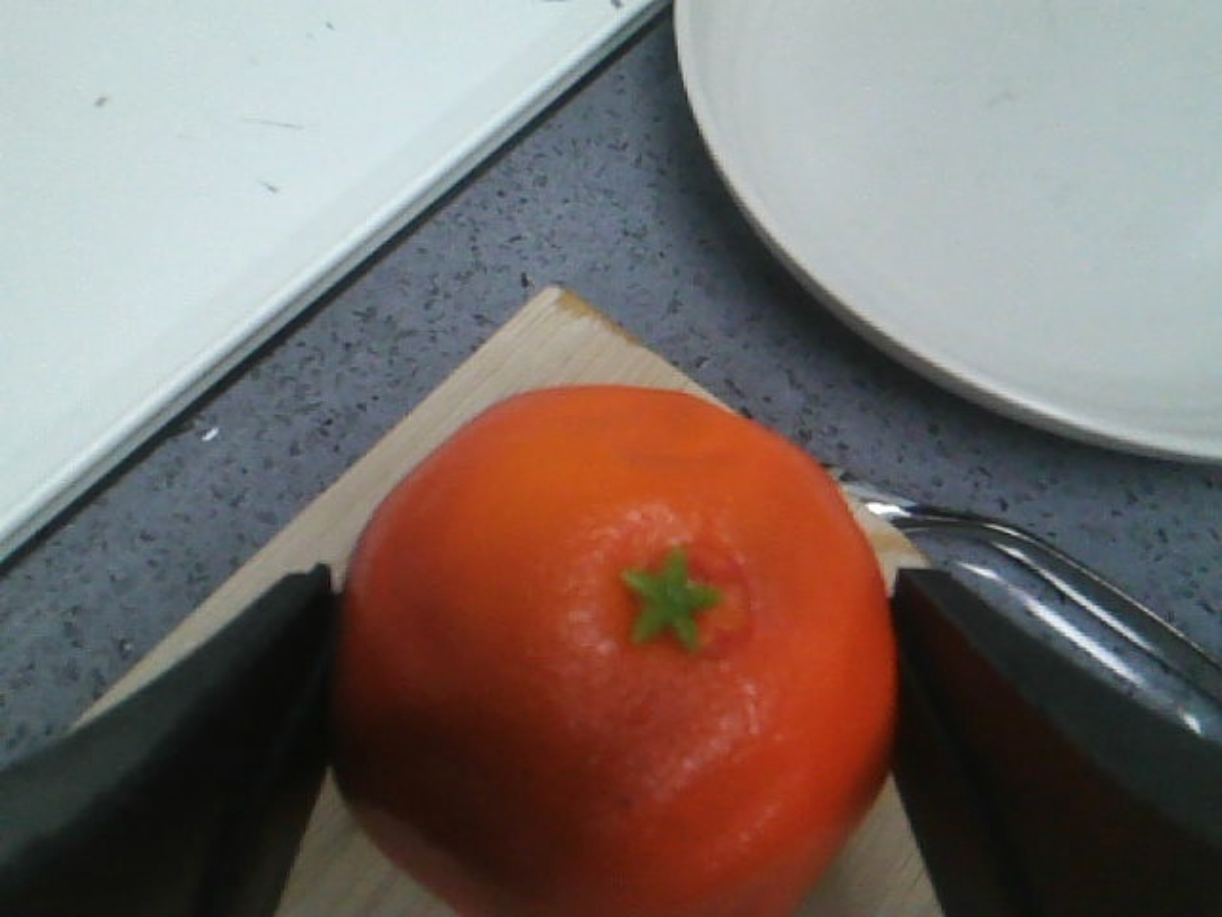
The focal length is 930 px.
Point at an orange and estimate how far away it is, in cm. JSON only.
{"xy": [615, 640], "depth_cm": 8.9}
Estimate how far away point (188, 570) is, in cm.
16.7
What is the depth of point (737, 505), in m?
0.10
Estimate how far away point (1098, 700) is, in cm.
7.9
